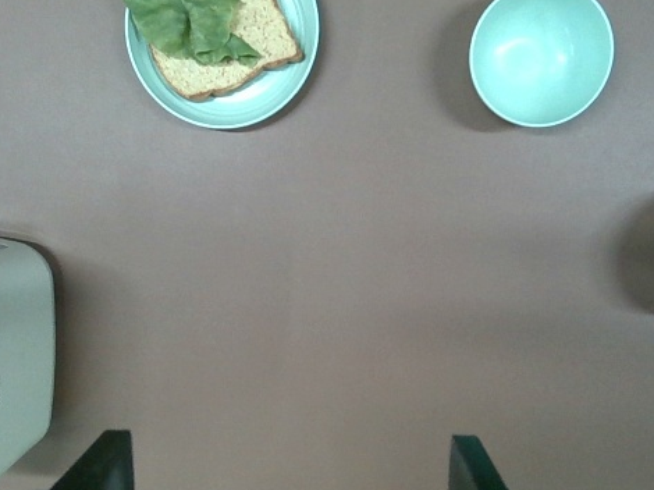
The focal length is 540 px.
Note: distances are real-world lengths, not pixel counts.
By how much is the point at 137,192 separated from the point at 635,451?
0.645 meters

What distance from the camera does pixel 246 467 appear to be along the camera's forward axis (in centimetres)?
64.2

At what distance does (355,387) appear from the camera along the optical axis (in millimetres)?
623

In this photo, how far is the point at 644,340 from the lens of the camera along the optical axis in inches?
23.66

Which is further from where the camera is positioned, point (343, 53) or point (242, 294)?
point (242, 294)

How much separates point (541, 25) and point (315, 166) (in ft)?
0.885

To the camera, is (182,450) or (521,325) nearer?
(521,325)

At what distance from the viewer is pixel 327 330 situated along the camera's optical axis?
615 mm

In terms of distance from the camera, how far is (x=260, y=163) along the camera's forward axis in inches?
23.35

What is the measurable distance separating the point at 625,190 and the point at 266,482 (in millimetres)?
530

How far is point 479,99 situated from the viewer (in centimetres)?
57.5

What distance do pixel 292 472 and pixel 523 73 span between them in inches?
20.48

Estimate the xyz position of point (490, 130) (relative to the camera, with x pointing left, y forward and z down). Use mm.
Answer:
(-174, 578, -122)

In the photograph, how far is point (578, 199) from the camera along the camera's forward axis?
58.4 centimetres

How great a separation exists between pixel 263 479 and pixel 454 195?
15.91 inches

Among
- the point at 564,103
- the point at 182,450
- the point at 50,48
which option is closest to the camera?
the point at 564,103

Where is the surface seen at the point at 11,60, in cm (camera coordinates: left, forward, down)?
(34.3, 58.8, -20.1)

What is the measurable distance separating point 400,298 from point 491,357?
0.126 m

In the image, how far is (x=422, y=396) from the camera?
620mm

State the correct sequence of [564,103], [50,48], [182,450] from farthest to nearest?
[182,450] > [50,48] > [564,103]

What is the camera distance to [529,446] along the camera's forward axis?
0.622m

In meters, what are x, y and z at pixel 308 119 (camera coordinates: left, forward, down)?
(0.020, 0.585, -0.135)
